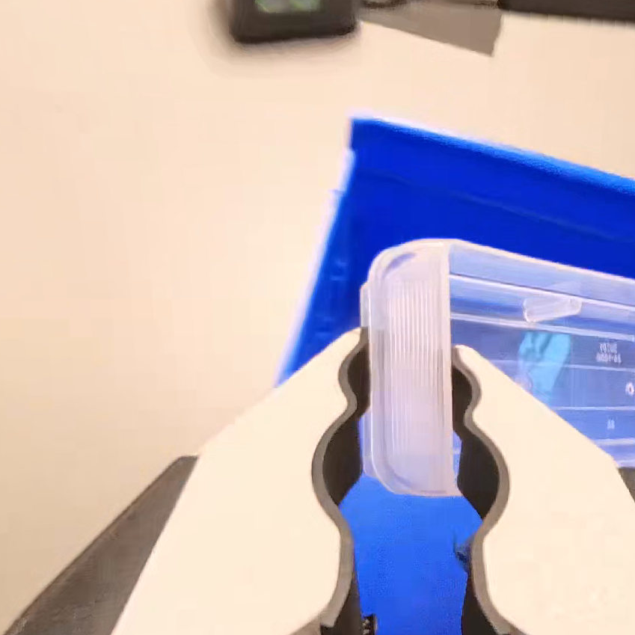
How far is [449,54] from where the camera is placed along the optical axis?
0.377 meters

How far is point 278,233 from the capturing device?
326 mm

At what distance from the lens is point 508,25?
0.388m

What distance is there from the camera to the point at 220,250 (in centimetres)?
32.1

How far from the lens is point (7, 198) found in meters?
0.329

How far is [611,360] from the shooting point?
0.606 ft

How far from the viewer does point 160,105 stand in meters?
0.354

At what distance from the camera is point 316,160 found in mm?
344

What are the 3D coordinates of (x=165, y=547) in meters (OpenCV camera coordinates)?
(-0.019, 0.031, 0.080)

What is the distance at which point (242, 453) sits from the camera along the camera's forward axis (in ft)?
0.321

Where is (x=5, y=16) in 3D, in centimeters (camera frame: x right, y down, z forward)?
(-15.5, -15.1, 37.3)
